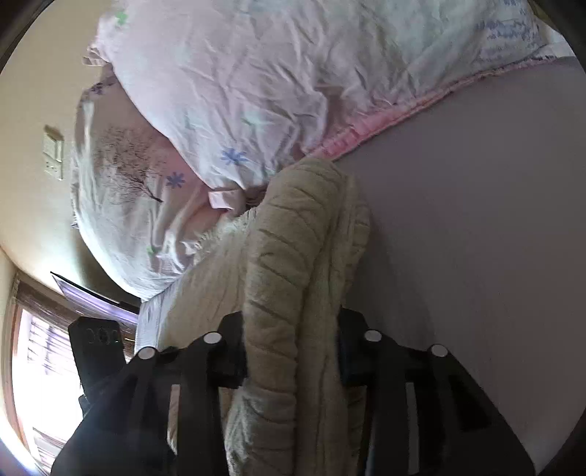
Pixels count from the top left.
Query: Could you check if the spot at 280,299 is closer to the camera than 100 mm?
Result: Yes.
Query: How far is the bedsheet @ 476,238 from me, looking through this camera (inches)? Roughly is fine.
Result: 3 in.
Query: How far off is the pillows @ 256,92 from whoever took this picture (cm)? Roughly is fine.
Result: 13 cm.
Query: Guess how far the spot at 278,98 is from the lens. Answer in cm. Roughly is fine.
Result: 14 cm.
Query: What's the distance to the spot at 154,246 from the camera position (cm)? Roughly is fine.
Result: 31 cm.
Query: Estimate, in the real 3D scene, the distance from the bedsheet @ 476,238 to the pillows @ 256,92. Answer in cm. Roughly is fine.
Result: 16 cm.
